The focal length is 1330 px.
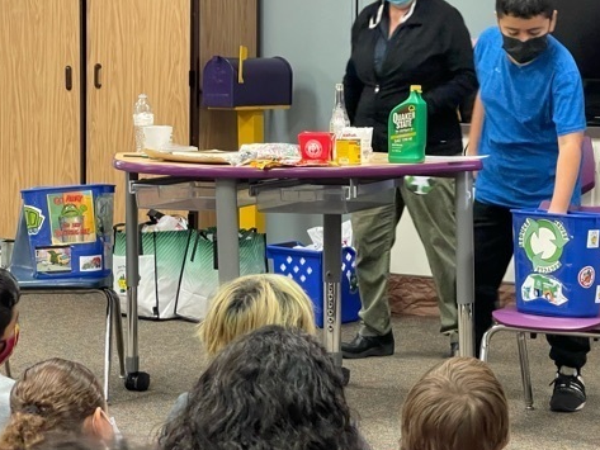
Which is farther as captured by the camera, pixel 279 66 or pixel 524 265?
pixel 279 66

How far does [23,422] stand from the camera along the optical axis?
1898 mm

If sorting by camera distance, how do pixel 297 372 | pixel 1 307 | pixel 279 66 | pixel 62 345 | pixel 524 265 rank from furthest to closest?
pixel 279 66
pixel 62 345
pixel 524 265
pixel 1 307
pixel 297 372

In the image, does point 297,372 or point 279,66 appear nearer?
point 297,372

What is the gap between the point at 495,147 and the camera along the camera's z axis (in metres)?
4.06

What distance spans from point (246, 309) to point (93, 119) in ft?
12.8

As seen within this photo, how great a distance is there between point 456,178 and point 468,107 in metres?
1.57

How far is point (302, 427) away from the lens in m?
1.63

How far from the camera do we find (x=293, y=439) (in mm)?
1619

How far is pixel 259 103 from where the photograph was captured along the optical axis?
5.97 metres

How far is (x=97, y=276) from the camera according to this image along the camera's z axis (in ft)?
13.9

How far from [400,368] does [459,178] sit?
102cm

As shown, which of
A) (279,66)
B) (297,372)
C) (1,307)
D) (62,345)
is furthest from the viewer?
(279,66)

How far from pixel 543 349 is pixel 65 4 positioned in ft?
9.19

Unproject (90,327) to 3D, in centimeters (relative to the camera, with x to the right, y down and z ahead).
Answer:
(-85, 42, 544)

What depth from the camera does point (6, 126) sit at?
6.49 meters

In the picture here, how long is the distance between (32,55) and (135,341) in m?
2.44

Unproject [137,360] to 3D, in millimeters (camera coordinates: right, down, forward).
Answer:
(-534, 447, 4406)

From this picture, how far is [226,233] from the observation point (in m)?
3.81

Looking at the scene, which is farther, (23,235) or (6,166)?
(6,166)

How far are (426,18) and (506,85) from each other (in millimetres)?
701

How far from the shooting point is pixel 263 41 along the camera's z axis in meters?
6.32

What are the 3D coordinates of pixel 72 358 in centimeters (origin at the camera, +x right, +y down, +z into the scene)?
(-83, 48, 488)
